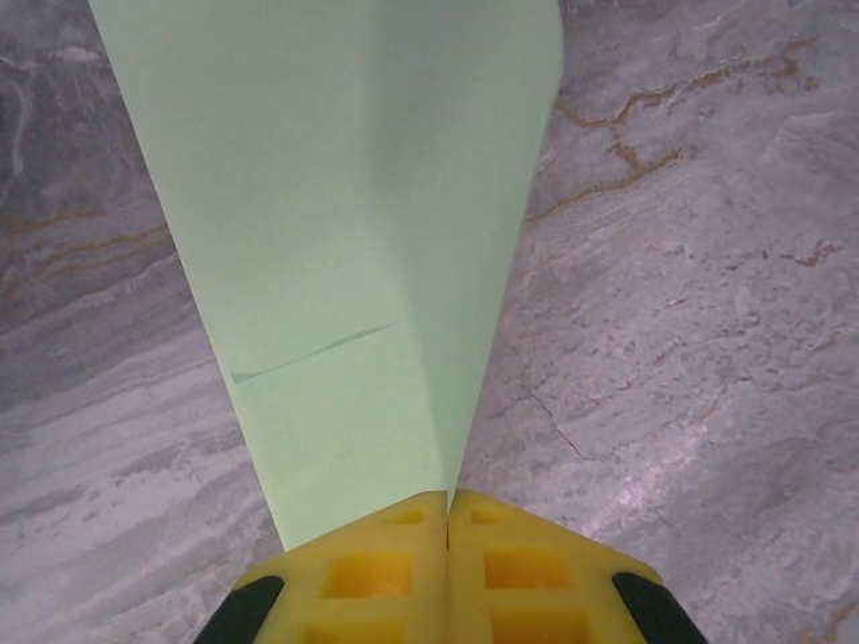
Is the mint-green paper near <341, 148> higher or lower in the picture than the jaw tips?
higher

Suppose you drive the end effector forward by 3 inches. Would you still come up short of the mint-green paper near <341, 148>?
no

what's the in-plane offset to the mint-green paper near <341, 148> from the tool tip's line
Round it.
1 inch to the left and 2 inches up

